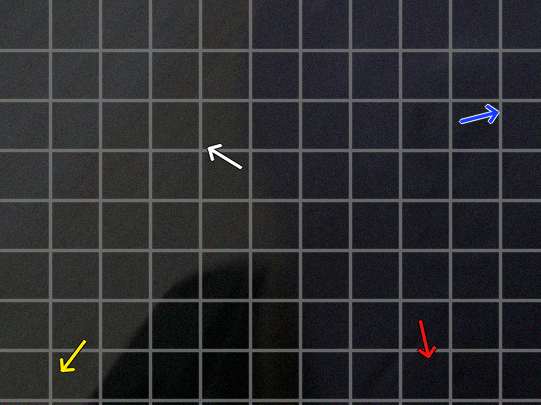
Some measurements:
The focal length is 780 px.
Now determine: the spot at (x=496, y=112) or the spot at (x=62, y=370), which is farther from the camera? The spot at (x=62, y=370)
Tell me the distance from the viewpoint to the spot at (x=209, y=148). 4.2 in
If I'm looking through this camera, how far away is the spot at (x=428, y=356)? 2.8 in
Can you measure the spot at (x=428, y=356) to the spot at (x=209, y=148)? 1.9 in
